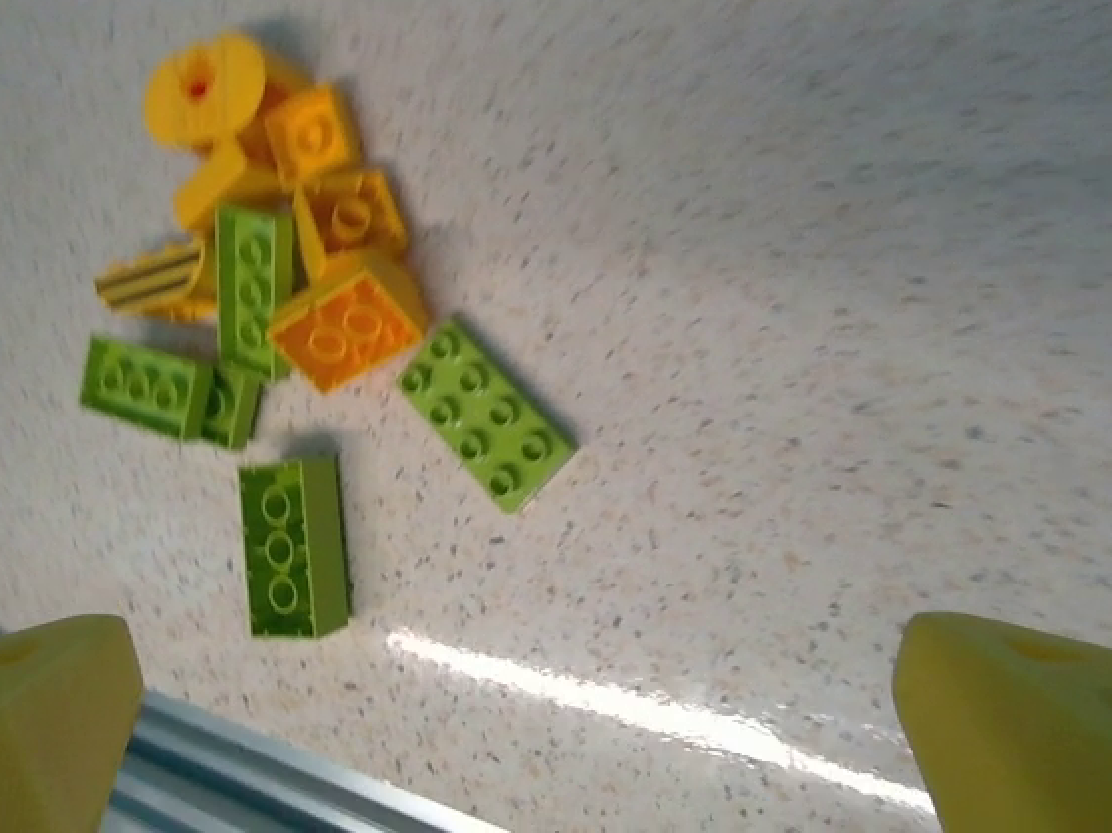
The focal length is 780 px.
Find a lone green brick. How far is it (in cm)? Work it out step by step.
Position in the image: (293, 545)
Endpoints: (287, 461), (302, 637)
Size in pixels = √((302 − 287)² + (637 − 461)²) = 177 px
Physical size ≈ 6.3 cm
Depth = focal length × physical size ÷ size in pixels = 780 × 6.3 ÷ 177 = 27.8 cm
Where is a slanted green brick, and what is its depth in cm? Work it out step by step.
Position in the image: (482, 410)
Endpoints: (420, 349), (545, 480)
Size in pixels = √((545 − 420)² + (480 − 349)²) = 181 px
Physical size ≈ 6.3 cm
Depth = focal length × physical size ÷ size in pixels = 780 × 6.3 ÷ 181 = 27.1 cm
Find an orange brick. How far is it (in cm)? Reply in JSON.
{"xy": [347, 327], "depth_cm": 26.7}
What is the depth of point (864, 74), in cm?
22.4
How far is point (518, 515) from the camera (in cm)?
26.6
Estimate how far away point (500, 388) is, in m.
0.26
